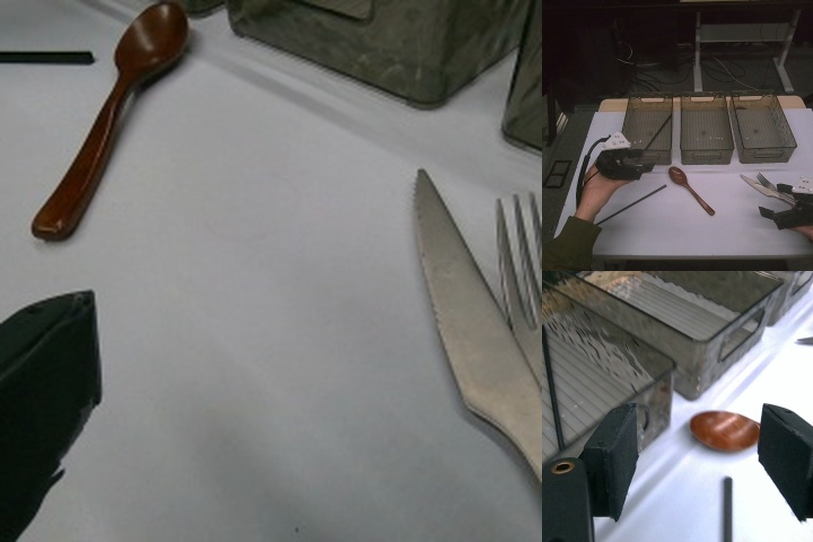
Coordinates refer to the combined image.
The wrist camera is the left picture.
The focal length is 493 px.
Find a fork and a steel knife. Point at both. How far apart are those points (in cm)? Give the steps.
Fork: at (538, 272), depth ≈ 15.8 cm
Steel knife: at (470, 328), depth ≈ 14.5 cm
Gap across the image ≈ 3.2 cm
Depth gap = 15.8 - 14.5 = 1.3 cm
Distance = √(gap across the image² + depth gap²) = √(3.2² + 1.3²) = 3.5 cm
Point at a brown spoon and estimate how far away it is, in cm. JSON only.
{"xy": [105, 125], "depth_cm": 23.1}
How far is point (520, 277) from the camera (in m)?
0.158
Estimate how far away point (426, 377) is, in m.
0.140
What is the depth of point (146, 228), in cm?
19.5
